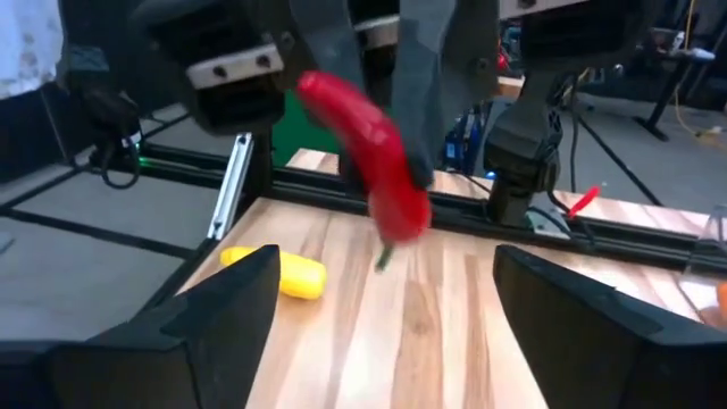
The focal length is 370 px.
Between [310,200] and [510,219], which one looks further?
[310,200]

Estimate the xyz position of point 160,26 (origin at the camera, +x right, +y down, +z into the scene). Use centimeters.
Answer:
(-8.2, -7.1, 14.9)

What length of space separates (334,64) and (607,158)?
360.7cm

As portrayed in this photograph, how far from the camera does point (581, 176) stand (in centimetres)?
270.3

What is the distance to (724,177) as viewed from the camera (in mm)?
2898

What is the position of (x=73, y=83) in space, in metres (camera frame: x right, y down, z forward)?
(-0.387, -0.158, 0.490)

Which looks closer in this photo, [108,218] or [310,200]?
[310,200]

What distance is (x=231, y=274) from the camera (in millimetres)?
84

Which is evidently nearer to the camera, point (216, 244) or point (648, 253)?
point (216, 244)

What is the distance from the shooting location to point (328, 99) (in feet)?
0.234

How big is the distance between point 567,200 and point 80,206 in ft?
7.221

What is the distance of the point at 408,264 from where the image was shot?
1.487 ft

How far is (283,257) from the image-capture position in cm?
38.3

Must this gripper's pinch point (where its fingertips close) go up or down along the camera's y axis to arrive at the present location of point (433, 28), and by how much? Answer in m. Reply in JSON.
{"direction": "up", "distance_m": 0.066}

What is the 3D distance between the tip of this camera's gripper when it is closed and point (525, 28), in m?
0.117

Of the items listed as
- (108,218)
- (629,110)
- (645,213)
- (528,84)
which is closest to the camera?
(528,84)

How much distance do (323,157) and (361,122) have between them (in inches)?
24.14

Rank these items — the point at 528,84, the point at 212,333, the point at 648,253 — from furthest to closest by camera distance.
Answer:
the point at 648,253 → the point at 528,84 → the point at 212,333

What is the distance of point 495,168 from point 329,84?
0.446 meters

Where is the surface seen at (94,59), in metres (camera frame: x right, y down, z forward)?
(-0.364, -0.194, 0.499)

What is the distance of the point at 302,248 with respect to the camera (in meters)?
0.460

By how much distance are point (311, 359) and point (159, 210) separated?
1865 millimetres

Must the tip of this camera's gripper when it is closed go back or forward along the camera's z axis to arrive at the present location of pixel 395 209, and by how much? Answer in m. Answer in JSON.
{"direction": "back", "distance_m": 0.023}

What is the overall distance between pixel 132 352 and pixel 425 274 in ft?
1.354

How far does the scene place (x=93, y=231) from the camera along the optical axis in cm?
172.8

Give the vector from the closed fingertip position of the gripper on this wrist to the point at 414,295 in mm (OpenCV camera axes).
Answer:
(48, 86, 300)

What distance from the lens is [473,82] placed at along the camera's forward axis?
0.136 m
